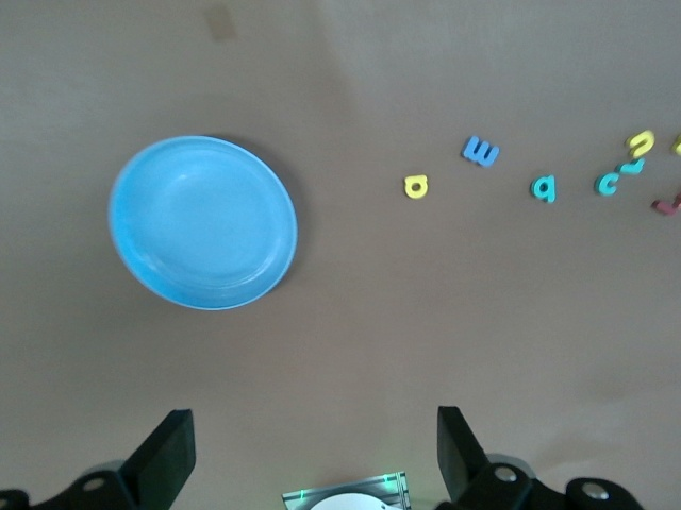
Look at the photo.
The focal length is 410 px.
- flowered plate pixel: flowered plate not found
- blue plate position in the image: [203, 223]
